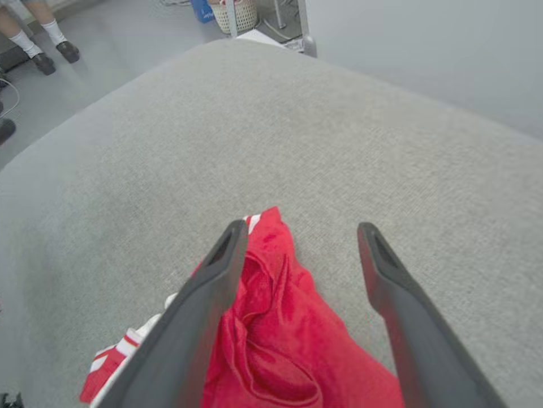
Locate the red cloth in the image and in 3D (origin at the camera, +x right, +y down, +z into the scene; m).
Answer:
(281, 340), at (0.006, 0.074, 0.150)

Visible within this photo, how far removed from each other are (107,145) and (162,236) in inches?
7.82

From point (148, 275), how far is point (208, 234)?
0.201ft

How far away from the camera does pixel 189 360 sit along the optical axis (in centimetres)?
6.4

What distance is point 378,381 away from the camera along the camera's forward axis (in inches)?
5.40

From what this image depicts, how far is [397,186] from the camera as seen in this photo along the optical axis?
0.237 metres

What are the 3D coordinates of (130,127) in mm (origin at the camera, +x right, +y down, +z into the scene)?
(-196, -107, 399)

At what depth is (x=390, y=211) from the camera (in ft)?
0.736

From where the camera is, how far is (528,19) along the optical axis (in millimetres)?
334

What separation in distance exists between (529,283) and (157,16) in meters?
2.620

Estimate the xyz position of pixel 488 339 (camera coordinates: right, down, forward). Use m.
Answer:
(0.133, 0.084, 0.158)

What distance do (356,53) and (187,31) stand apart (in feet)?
5.071

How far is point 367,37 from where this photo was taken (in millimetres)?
568

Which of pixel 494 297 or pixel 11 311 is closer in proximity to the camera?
pixel 494 297

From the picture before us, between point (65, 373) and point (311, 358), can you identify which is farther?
point (65, 373)

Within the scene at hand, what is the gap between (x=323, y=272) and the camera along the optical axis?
20.7cm

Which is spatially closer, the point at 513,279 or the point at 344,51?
the point at 513,279

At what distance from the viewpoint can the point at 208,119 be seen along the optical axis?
35.9 centimetres
